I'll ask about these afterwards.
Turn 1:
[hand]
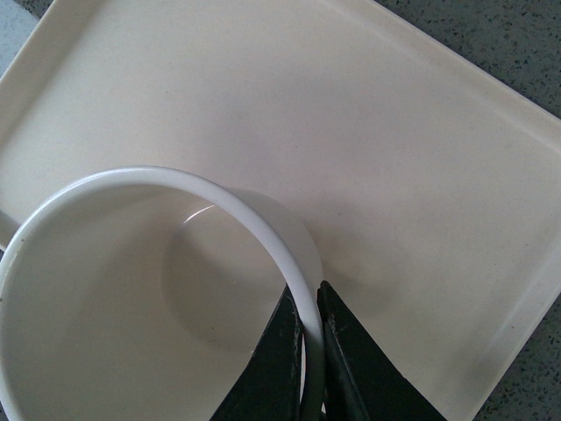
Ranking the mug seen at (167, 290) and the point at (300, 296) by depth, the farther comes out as the mug seen at (167, 290).
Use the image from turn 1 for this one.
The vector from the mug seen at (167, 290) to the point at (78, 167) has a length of 0.09 m.
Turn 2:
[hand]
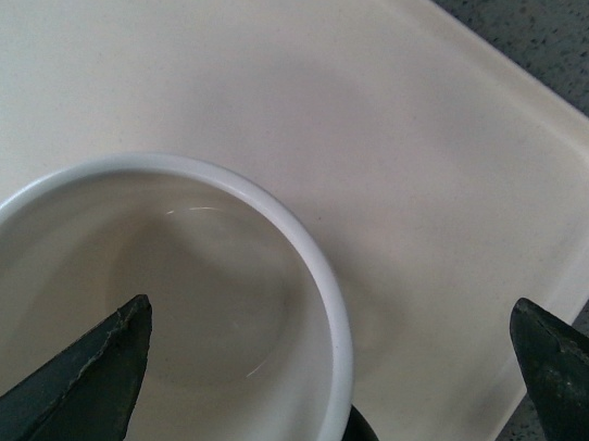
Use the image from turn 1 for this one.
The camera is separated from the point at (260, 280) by 0.18 m.
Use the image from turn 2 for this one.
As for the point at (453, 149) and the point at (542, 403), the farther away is the point at (453, 149).
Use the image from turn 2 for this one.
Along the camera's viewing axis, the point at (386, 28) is 0.19 m out.
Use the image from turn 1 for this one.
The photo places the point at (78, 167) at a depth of 0.20 m.
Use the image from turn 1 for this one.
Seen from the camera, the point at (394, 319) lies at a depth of 0.19 m.
